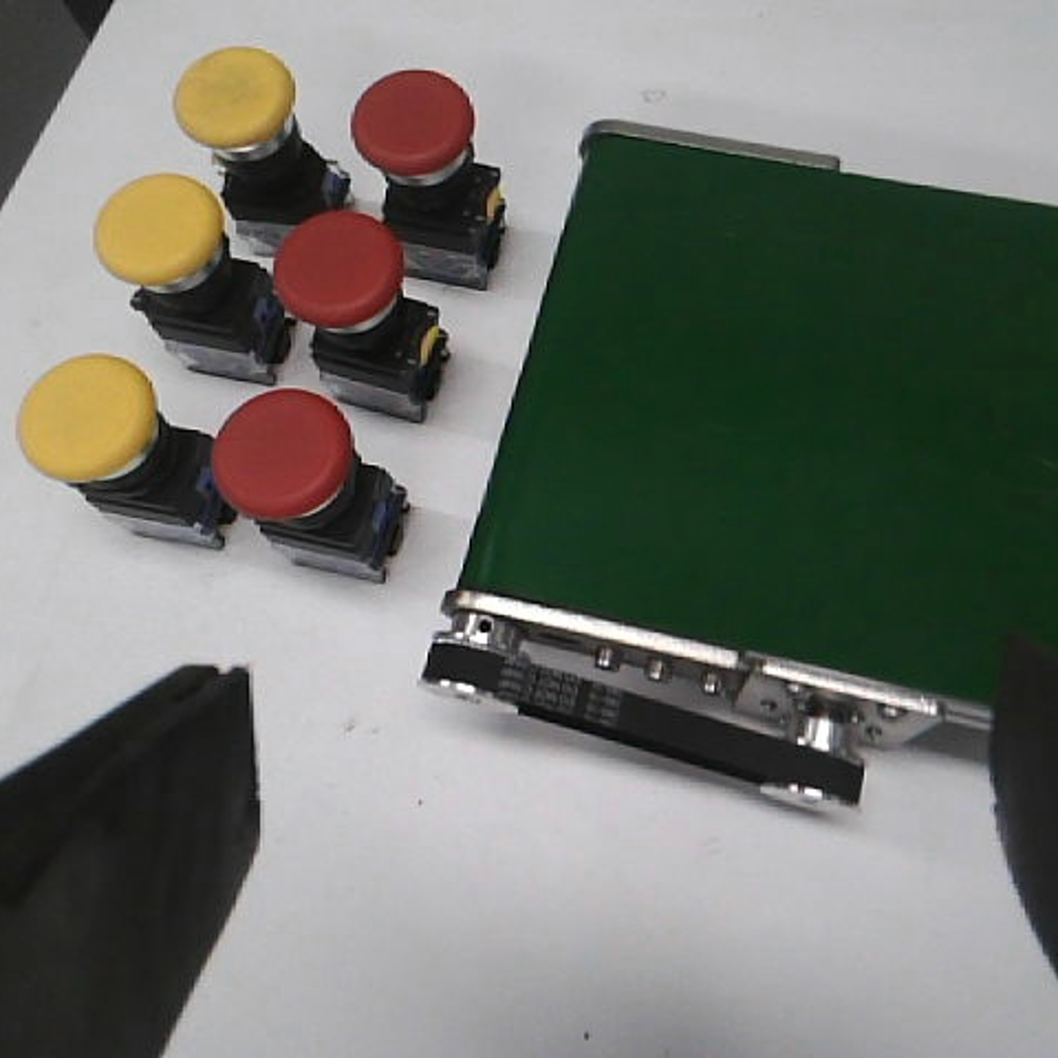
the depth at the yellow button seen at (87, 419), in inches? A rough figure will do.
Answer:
12
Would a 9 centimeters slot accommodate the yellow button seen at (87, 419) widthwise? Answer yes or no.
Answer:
yes
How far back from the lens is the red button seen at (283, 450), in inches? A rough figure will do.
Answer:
12
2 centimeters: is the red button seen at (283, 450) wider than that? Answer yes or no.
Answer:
yes
